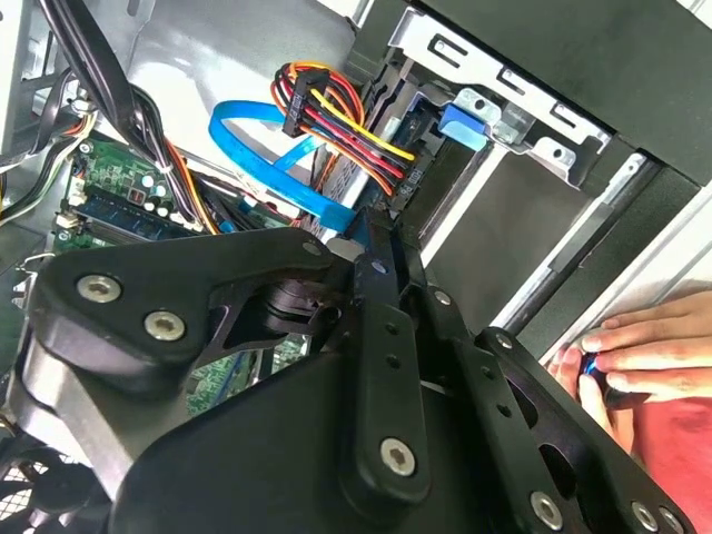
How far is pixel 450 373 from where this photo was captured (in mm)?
96

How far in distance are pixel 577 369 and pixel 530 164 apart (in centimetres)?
24.0

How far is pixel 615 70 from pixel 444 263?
178 mm

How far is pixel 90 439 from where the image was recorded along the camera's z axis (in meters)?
0.07

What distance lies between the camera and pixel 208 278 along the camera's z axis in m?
0.08

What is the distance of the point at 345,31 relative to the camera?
28.0cm

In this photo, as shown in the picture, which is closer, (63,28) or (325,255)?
(325,255)

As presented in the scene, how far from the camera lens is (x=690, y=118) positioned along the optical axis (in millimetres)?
142

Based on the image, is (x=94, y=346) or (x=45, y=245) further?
(x=45, y=245)

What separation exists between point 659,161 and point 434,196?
0.255ft

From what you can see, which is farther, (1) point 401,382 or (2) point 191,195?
(2) point 191,195

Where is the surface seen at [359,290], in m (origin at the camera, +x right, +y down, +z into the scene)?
(0.001, 0.006, 0.103)

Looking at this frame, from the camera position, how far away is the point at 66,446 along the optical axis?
0.240 feet

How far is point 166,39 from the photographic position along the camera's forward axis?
27.5 centimetres

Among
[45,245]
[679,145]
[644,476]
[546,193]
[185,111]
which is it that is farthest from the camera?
[45,245]

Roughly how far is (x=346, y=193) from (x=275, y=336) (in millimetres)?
88

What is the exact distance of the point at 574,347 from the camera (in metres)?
0.41

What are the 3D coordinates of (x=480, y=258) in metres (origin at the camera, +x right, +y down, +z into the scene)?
(0.073, -0.004, 0.255)

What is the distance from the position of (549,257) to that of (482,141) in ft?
0.18

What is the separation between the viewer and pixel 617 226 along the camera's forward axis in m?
0.16

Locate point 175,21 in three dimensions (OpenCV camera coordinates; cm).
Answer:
(-11.0, -15.0, 27.0)

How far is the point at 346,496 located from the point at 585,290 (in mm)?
148

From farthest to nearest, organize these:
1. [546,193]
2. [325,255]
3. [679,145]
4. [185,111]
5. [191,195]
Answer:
1. [185,111]
2. [191,195]
3. [546,193]
4. [679,145]
5. [325,255]
